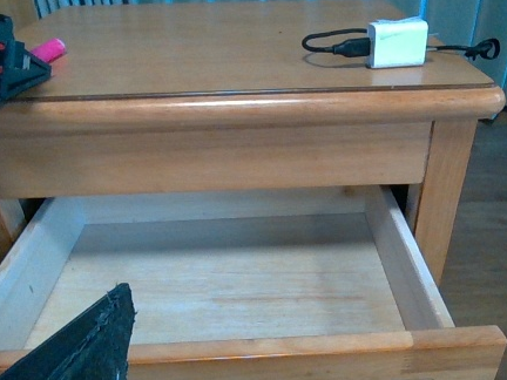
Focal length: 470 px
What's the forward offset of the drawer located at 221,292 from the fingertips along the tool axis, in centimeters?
~27.0 centimeters.
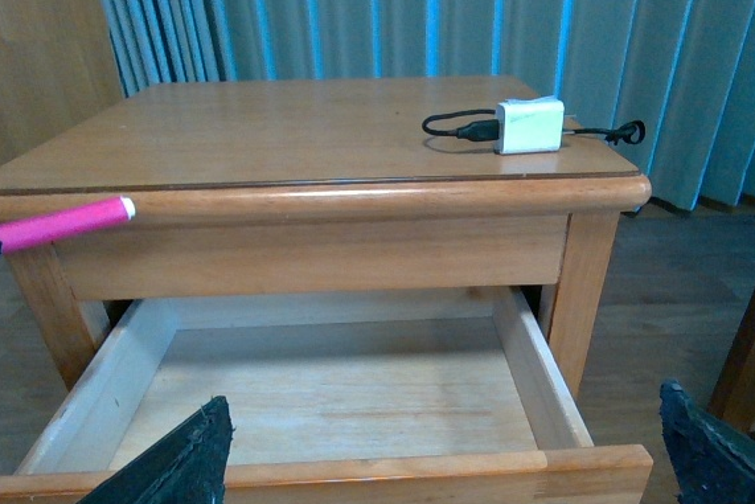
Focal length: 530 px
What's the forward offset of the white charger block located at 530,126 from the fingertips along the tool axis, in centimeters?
~33.7 centimeters.
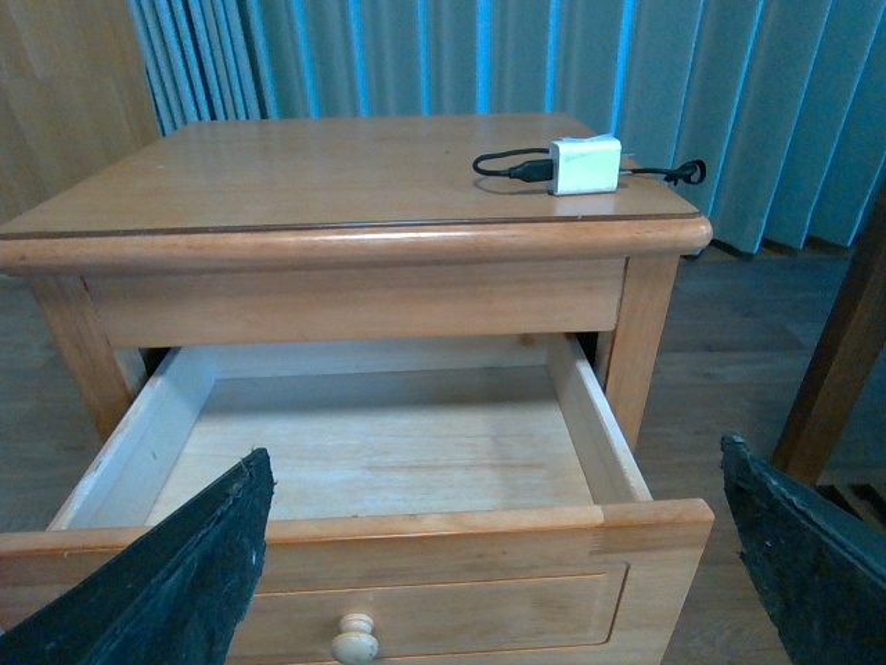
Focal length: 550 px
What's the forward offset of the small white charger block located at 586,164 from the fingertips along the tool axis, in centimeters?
~33.7 centimeters.
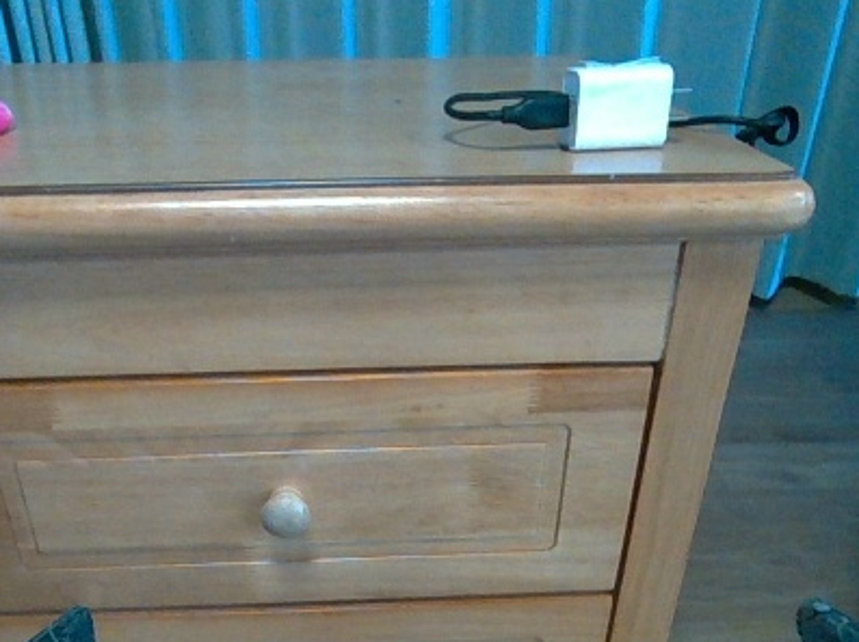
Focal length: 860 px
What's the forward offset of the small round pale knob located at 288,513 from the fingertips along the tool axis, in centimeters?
~28.9 centimeters.
